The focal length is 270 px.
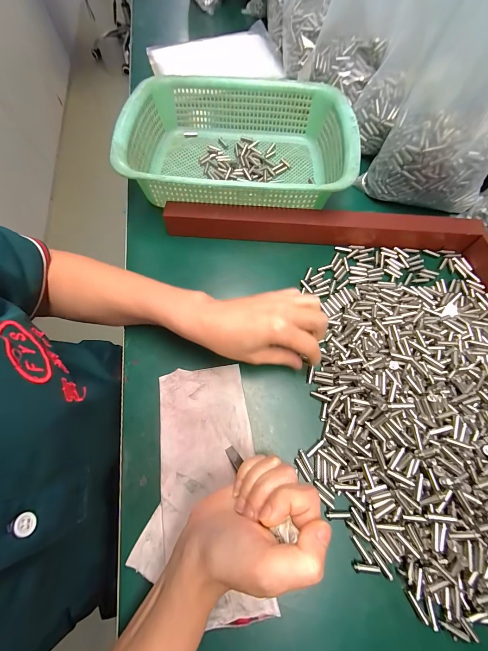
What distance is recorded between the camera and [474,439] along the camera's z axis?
0.263 meters

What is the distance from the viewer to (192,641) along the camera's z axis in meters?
0.176

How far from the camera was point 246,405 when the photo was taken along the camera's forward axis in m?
0.285

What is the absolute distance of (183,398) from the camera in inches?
11.23

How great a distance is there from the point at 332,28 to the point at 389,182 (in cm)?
26.4

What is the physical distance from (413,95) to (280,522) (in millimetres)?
466

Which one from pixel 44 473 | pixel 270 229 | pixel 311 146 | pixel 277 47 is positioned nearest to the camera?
pixel 44 473

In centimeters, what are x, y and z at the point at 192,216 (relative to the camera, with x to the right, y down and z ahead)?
(-6.5, -13.6, 33.0)

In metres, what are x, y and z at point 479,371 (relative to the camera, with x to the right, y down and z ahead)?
(0.235, 0.045, 0.281)

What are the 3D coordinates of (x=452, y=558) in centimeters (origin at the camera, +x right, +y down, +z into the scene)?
(16.4, 18.2, 23.2)

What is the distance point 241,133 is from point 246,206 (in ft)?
0.609

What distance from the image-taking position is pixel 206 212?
33.3 centimetres

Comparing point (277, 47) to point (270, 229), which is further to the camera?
point (277, 47)

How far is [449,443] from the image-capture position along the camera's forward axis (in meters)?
0.252

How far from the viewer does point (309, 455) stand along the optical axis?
26.9 cm

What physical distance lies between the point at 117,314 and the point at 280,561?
237 mm

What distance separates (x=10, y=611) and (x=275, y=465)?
0.158m

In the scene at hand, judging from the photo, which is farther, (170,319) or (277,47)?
(277,47)

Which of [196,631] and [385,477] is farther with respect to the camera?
[385,477]

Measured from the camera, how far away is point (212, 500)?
21.8 centimetres

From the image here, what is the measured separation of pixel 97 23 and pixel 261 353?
2607 millimetres

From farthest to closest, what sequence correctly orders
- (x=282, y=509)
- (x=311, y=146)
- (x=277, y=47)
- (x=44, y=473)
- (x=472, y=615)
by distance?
1. (x=277, y=47)
2. (x=311, y=146)
3. (x=472, y=615)
4. (x=282, y=509)
5. (x=44, y=473)

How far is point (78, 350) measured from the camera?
1.028 ft
